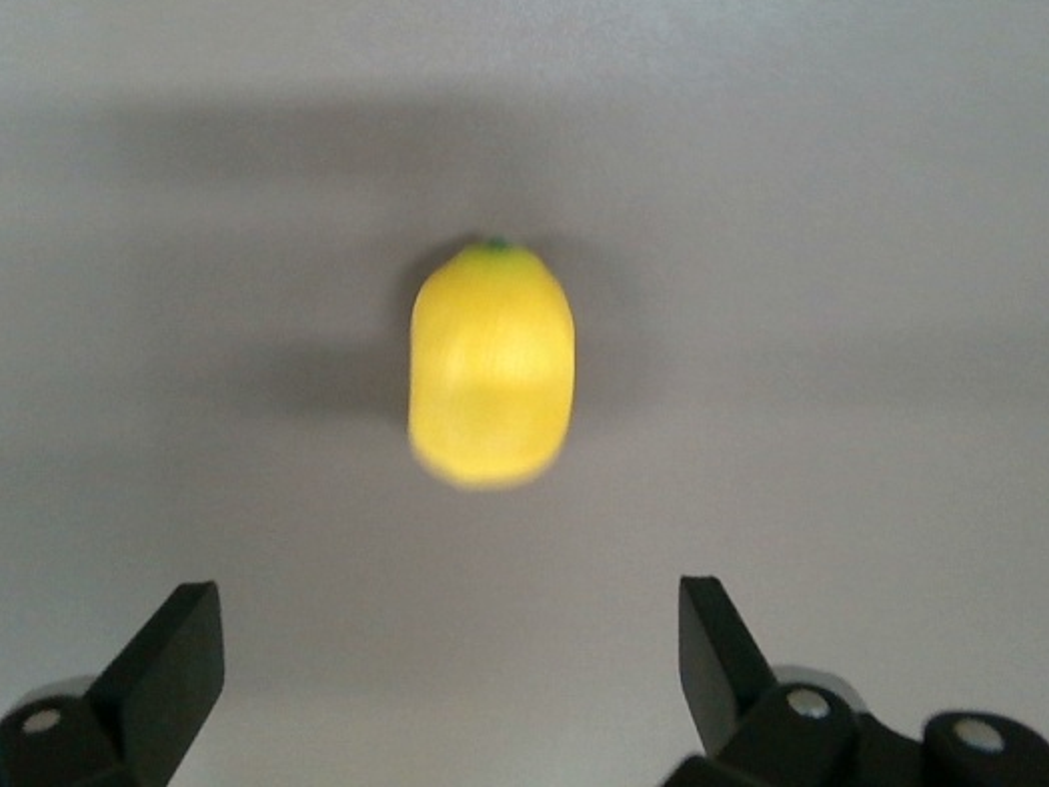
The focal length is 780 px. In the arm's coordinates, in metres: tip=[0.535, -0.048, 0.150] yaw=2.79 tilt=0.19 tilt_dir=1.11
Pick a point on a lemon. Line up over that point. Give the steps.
Lemon: at (493, 337)
Where the gripper would land: (470, 413)
Offset right in the image ≈ 0.008 m
Offset up in the image ≈ 0.024 m
Image right, in the arm's axes = (cos(yaw), sin(yaw)) = (cos(2.79), sin(2.79)) = (-0.939, 0.344)
Image up, in the arm's axes = (-sin(yaw), cos(yaw)) = (-0.344, -0.939)
Move = offset right × image right + offset up × image up = 0.008 × (-0.939, 0.344) + 0.024 × (-0.344, -0.939) = (-0.016, -0.020) m
New position = tip + move = (0.535, -0.048) + (-0.016, -0.020) = (0.519, -0.068) m
Distance to move = √((-0.016)² + (-0.020)²) = 0.026 m
Lined up before moving (within 0.02 m)? 0.026 ≥ 0.02, so no
